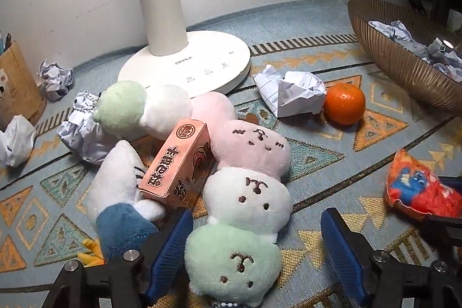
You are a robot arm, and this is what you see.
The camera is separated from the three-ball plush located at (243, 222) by 111 millimetres.
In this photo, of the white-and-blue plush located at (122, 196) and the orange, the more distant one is the orange.
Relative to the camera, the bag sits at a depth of 125 millimetres.
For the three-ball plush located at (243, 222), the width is 33 millimetres.
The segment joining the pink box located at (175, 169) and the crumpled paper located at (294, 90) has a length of 106 millimetres.
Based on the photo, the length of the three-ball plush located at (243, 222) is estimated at 51 millimetres.
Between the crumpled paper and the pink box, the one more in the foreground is the pink box.
